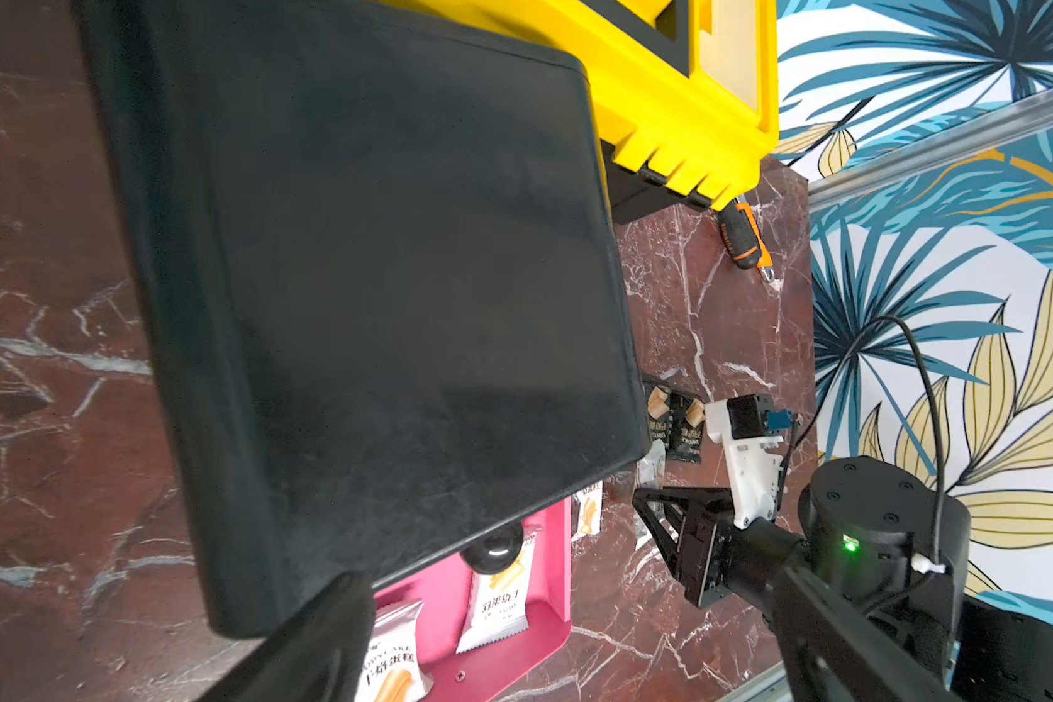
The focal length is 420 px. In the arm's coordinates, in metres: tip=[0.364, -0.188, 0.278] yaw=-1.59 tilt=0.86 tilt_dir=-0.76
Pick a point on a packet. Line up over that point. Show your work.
Packet: pixel (495, 621)
Going straight down, the gripper lands at: (444, 518)
Error right in the image: about 0.096 m
Error up in the image: about -0.108 m
Image right, in the arm's axes = (cos(yaw), sin(yaw)) = (cos(-1.59), sin(-1.59)) = (-0.019, -1.000)
Image up, in the arm's axes = (-sin(yaw), cos(yaw)) = (1.000, -0.019)
Move = error right * image right + error up * image up = 0.096 * (-0.019, -1.000) + (-0.108) * (1.000, -0.019) = (-0.110, -0.094) m
New position = tip + move = (0.364, -0.188) + (-0.110, -0.094) = (0.254, -0.282) m
Length of the move = sqrt((-0.110)^2 + (-0.094)^2) = 0.145 m
Lined up already (within 0.02 m)? 0.145 >= 0.02, so no
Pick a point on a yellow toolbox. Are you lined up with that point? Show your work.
Yellow toolbox: pixel (671, 36)
Going straight down, the gripper lands at: (444, 518)
Error right in the image: about 0.141 m
Error up in the image: about 0.258 m
Image right, in the arm's axes = (cos(yaw), sin(yaw)) = (cos(-1.59), sin(-1.59)) = (-0.019, -1.000)
Image up, in the arm's axes = (-sin(yaw), cos(yaw)) = (1.000, -0.019)
Move = error right * image right + error up * image up = 0.141 * (-0.019, -1.000) + 0.258 * (1.000, -0.019) = (0.255, -0.146) m
New position = tip + move = (0.364, -0.188) + (0.255, -0.146) = (0.619, -0.334) m
Length of the move = sqrt(0.255^2 + (-0.146)^2) = 0.294 m
Lined up (within 0.02 m)? 0.294 >= 0.02, so no
